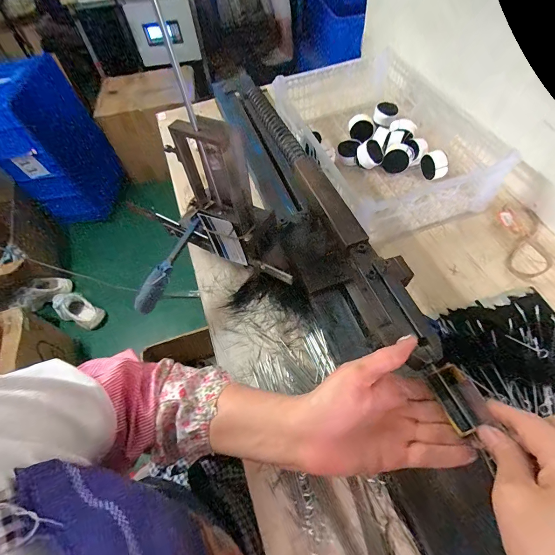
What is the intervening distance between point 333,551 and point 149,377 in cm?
27.5

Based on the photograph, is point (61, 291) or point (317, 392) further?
point (61, 291)

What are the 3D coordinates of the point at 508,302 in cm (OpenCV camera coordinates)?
(34.1, 3.8, 45.5)

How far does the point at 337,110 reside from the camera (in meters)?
0.71

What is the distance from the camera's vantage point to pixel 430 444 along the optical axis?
25.2cm

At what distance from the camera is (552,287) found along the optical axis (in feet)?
1.55

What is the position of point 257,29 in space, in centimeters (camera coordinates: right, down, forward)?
(-12.5, -152.7, 189.6)

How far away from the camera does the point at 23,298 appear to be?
4.135 feet

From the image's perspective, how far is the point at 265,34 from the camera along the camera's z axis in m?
1.95

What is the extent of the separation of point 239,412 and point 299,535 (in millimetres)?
191

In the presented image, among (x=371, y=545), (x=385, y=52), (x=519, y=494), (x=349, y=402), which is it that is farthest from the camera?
(x=385, y=52)

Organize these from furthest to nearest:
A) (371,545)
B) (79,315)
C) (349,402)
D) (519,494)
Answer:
(79,315) > (371,545) > (349,402) > (519,494)

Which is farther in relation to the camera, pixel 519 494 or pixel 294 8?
pixel 294 8

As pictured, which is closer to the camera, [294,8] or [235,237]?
[235,237]

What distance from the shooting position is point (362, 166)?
61.2 centimetres

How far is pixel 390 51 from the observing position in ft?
2.10

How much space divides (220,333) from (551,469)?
38.9 cm

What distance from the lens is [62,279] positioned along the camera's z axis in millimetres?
1295

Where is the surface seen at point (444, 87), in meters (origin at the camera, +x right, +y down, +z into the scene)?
(0.328, -0.373, 0.606)

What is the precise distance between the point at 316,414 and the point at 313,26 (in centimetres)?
217.6

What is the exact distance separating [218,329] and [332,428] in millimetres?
279

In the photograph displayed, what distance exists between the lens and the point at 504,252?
514 mm

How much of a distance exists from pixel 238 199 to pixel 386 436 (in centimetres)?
29.3
